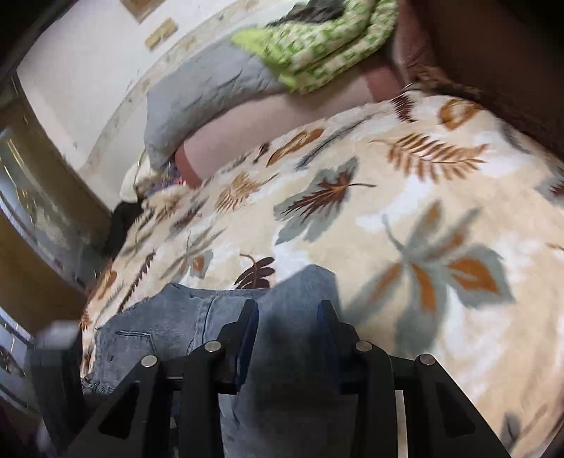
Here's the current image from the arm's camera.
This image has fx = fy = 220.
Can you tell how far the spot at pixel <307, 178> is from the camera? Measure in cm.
33.4 centimetres
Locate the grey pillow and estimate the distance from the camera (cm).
<212, 92>, 48.9 centimetres
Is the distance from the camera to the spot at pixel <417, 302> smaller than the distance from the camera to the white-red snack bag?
There isn't a white-red snack bag in this view.
